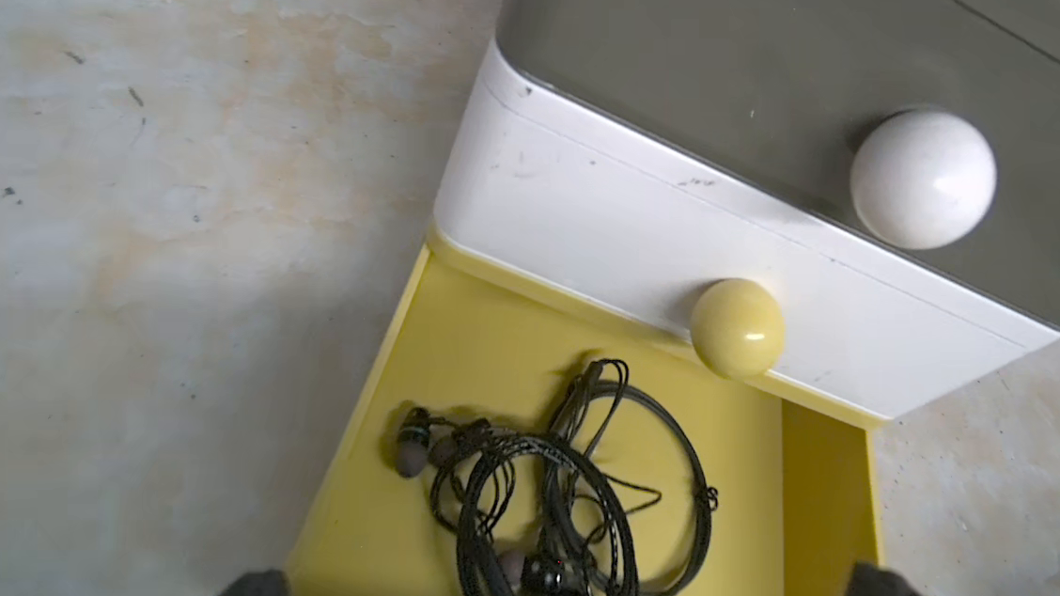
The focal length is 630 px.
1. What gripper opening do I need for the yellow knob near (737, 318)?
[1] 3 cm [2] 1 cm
1
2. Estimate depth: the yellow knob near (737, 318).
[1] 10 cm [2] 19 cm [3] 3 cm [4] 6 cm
2
